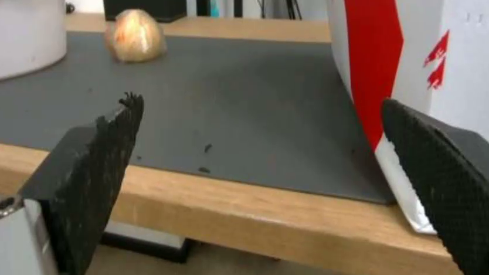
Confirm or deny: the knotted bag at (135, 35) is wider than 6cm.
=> Yep.
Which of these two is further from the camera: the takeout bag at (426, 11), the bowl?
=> The bowl.
